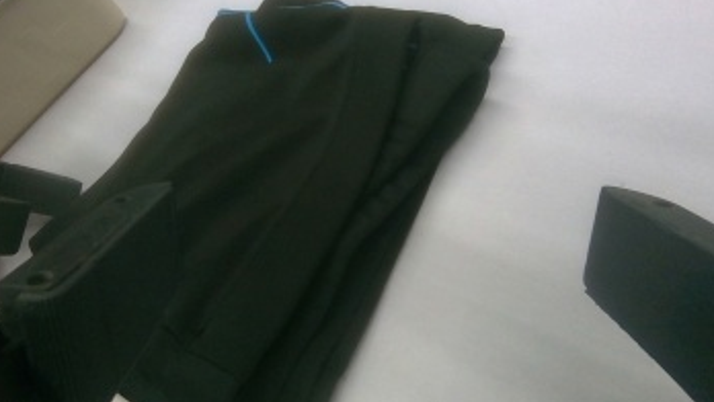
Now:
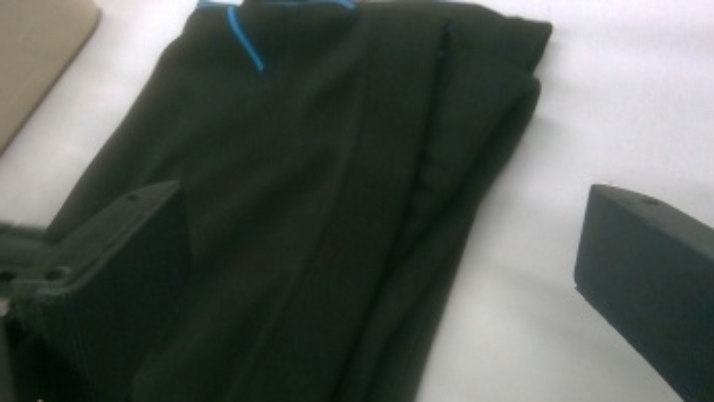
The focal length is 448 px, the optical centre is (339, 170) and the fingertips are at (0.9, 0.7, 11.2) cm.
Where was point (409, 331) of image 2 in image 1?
[373, 258]
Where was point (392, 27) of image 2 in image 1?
[375, 23]
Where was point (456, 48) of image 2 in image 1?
[425, 41]
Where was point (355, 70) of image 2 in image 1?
[344, 59]
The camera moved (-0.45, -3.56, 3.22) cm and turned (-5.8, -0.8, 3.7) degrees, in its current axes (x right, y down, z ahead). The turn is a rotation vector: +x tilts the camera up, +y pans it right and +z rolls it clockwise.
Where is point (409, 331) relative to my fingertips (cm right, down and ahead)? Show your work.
Match in image 1: (373, 258)
Lens distortion: small
Without the rotation = (373, 258) rotated by (5.8, 0.8, -3.7) degrees = (383, 209)
Shift in y = 209 - 331 = -122 px
Pixels from centre = 209 - 170 = 39 px
Depth = (focal length × move down - pixels from centre × move ahead) / shift = (448 × (-3.56) - 39 × 3.22) / (-122) = (-1594.88 - 125.58) / (-122) = -1720.46 / (-122) = 14.1 cm
Right of the camera = (x - centre x) × depth / focal length = (409 - 339) × 14.1 / 448 = 2.2 cm
Down from the camera = (y - centre y) × depth / focal length = (331 - 170) × 14.1 / 448 = 5.1 cm
From the fingertips = (right, down, depth) - fingertips = (2.2, 5.1, 14.1) - (0.9, 0.7, 11.2) = (1.3, 4.4, 2.9) cm
If I closed now, would that point be between the fingertips? no
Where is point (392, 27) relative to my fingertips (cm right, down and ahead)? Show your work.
Match in image 1: (375, 23)
Lens distortion: small
Without the rotation = (375, 23) rotated by (5.8, 0.8, -3.7) degrees = (371, -32)
Shift in y = -32 - 27 = -59 px
Pixels from centre = -32 - 170 = -202 px
Depth = (focal length × move down - pixels from centre × move ahead) / shift = (448 × (-3.56) - (-202) × 3.22) / (-59) = (-1594.88 - (-650.44)) / (-59) = -944.44 / (-59) = 16.0 cm
Right of the camera = (x - centre x) × depth / focal length = (392 - 339) × 16.0 / 448 = 1.9 cm
Down from the camera = (y - centre y) × depth / focal length = (27 - 170) × 16.0 / 448 = -5.1 cm
From the fingertips = (right, down, depth) - fingertips = (1.9, -5.1, 16.0) - (0.9, 0.7, 11.2) = (1.0, -5.8, 4.8) cm
If I closed now, would that point be between the fingertips? no
